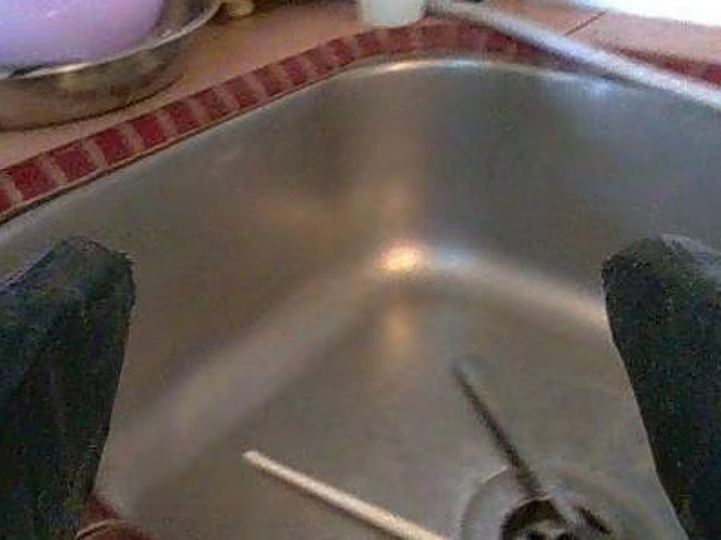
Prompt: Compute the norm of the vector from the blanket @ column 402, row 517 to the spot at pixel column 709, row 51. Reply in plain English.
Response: I can't find the blanket in this picture.

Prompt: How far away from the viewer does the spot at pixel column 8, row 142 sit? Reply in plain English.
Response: The distance from the camera to the spot at pixel column 8, row 142 is 11.6 inches.

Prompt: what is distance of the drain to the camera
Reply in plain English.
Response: The z-distance from the camera to the drain is 12.7 inches.

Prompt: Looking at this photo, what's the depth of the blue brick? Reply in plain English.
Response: I don't see any blue brick in this image.

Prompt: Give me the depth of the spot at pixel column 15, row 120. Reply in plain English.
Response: Looking through the camera, the spot at pixel column 15, row 120 is about 11.7 inches away.

